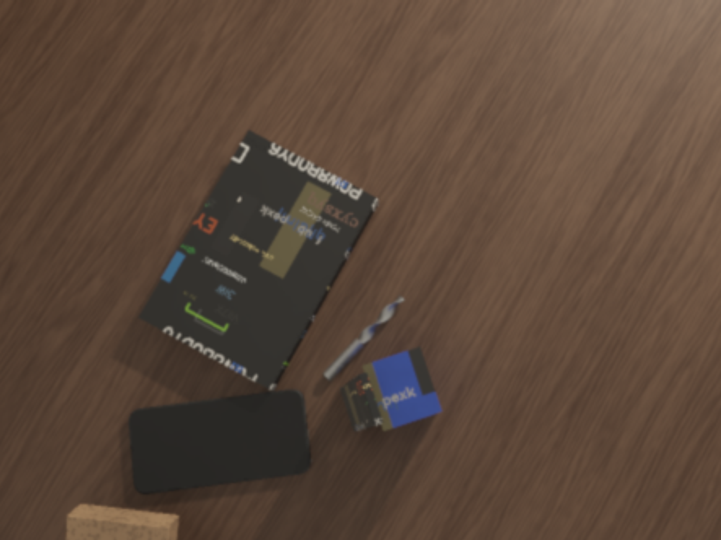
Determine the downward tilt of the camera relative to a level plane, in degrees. 80°
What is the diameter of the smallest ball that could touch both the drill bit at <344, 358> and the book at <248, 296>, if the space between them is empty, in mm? 31 millimeters
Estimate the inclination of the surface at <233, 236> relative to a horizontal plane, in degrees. 0°
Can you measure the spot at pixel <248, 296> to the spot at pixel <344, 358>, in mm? 99 millimeters
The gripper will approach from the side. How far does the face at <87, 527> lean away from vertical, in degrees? 76°
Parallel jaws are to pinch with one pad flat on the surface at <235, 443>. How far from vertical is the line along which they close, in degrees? 0°
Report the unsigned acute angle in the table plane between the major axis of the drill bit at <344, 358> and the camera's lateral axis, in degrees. 46°
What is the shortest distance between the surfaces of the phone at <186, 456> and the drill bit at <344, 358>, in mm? 24 millimeters
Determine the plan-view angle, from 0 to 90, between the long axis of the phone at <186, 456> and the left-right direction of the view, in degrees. 7°
